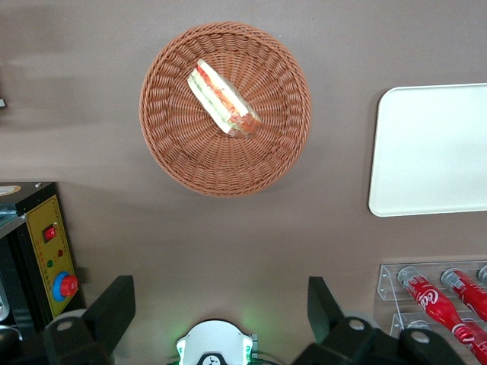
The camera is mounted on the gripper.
Horizontal alignment with the basket at x=169, y=147 requires moving which way, left or right?
Answer:
Hmm, left.
Where in the image can you see a sandwich?
Answer:
x=221, y=98
